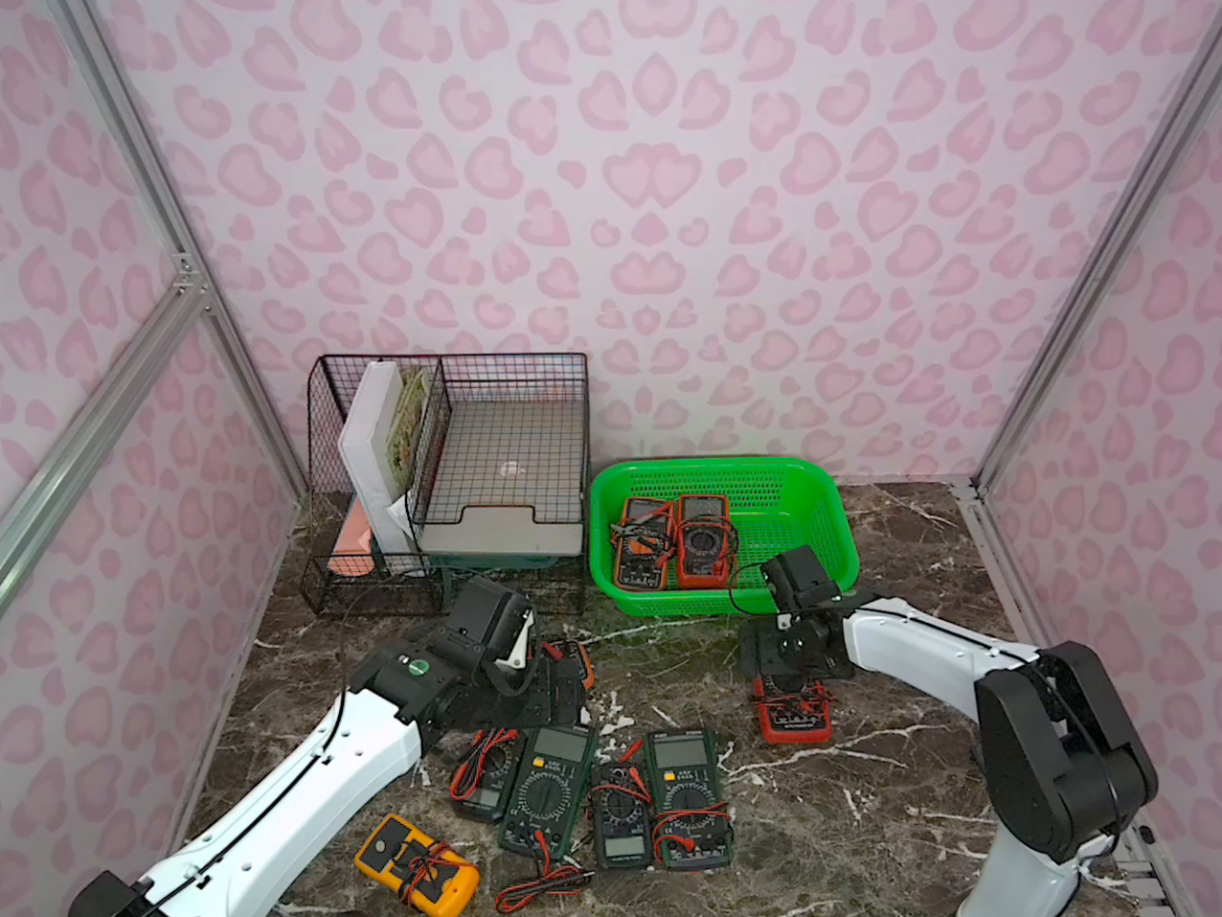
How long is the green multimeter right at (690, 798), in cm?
16.7
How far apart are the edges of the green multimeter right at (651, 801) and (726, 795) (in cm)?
9.1
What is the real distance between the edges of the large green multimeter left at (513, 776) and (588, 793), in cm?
9.4
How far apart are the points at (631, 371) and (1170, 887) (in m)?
0.967
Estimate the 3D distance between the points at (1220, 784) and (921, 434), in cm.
62.2
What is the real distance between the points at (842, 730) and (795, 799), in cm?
12.1
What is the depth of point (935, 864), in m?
0.837
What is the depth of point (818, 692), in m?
0.948
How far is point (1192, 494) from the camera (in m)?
0.852
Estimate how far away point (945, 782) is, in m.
0.897
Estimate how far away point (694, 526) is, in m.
1.096
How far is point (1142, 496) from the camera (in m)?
0.924
